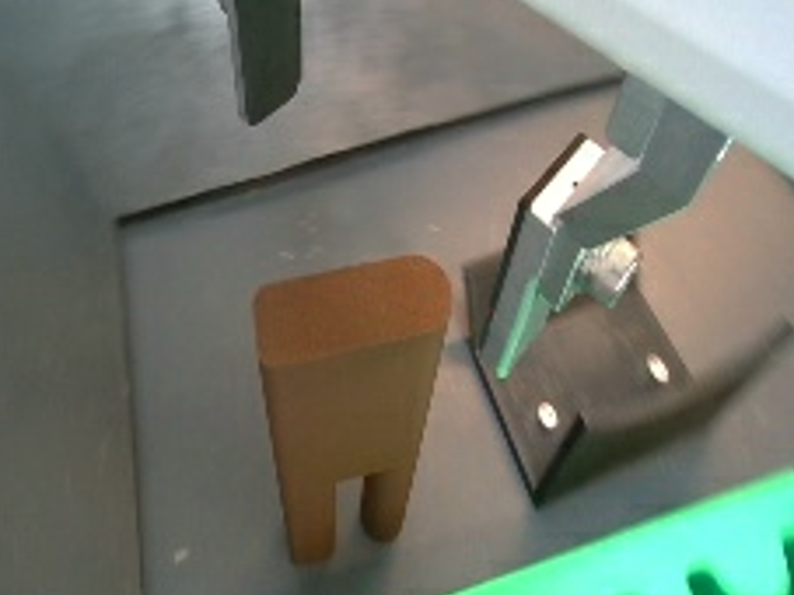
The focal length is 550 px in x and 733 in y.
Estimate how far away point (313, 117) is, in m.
0.40
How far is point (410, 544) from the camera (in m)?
0.29
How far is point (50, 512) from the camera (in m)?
0.25
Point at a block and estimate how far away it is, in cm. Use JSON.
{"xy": [348, 355], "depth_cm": 16.7}
